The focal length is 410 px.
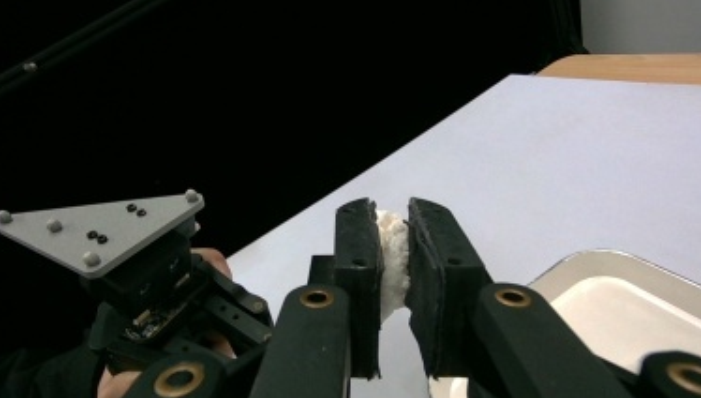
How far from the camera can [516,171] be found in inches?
15.44

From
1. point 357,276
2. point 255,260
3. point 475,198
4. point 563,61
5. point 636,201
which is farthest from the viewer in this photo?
point 563,61

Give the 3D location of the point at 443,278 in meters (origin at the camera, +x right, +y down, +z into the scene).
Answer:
(0.018, 0.015, 0.077)

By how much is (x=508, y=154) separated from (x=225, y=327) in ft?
1.104

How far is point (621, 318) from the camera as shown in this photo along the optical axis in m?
0.224

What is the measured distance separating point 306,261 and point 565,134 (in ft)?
0.964

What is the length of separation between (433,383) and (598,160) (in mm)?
244

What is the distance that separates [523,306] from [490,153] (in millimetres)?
401

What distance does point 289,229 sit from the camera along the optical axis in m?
0.517

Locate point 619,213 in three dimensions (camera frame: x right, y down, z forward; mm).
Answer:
(193, 10, 289)

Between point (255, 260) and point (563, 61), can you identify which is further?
point (563, 61)

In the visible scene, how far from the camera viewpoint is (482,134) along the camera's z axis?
486 millimetres

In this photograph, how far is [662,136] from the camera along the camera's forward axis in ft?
1.095

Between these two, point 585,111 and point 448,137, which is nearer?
point 585,111

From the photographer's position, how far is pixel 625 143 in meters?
0.349

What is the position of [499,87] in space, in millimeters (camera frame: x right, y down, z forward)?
(212, -158, 579)

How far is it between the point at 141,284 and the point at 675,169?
1.169ft

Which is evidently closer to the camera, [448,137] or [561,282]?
[561,282]

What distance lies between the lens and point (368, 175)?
0.542 meters

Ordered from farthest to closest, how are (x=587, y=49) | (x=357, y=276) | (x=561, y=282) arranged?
(x=587, y=49) > (x=561, y=282) > (x=357, y=276)

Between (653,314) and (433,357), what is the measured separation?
8.00 inches

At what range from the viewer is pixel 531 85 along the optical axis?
537mm

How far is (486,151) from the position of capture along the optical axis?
1.477ft
